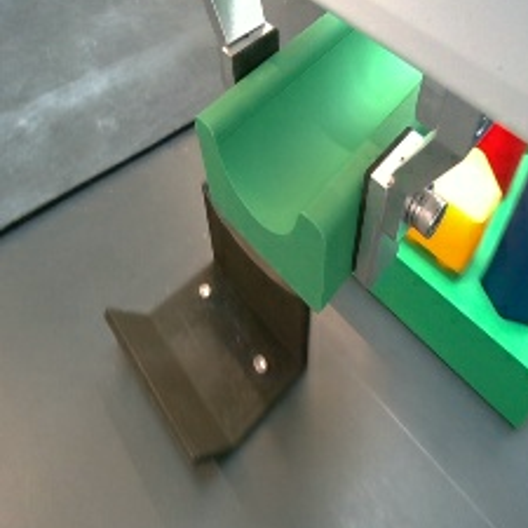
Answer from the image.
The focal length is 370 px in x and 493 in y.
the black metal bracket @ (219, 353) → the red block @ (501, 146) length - 0.26m
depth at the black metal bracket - 0.30m
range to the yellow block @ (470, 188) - 0.26m
